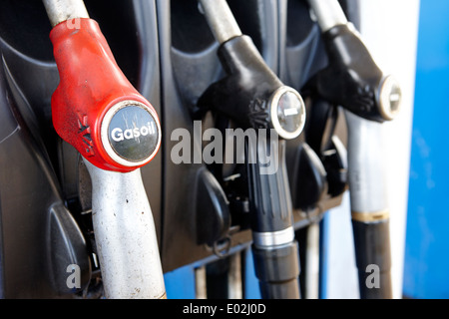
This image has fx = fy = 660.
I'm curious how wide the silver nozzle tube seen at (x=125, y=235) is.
5.9 cm
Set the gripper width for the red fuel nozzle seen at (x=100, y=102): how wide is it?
7.8 cm
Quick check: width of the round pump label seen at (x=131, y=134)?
5.6 cm
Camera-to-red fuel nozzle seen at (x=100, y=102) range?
57.7 cm
